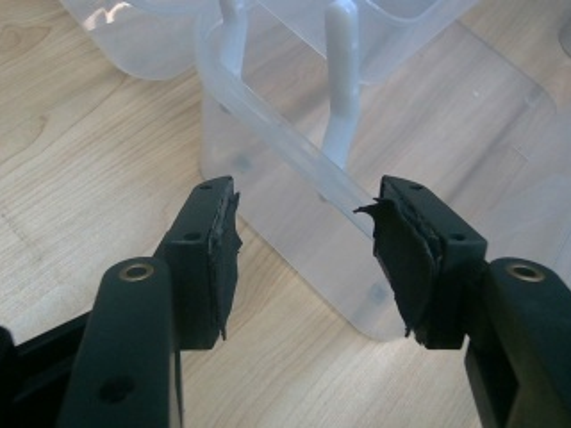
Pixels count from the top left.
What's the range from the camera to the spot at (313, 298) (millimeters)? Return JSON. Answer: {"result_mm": 233}
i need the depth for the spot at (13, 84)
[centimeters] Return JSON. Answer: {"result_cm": 24.6}
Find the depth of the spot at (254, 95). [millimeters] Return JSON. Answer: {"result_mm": 151}
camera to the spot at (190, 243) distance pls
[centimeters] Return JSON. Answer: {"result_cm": 7.9}
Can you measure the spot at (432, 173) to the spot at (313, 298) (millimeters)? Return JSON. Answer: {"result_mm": 138}
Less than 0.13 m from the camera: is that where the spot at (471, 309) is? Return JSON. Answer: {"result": true}
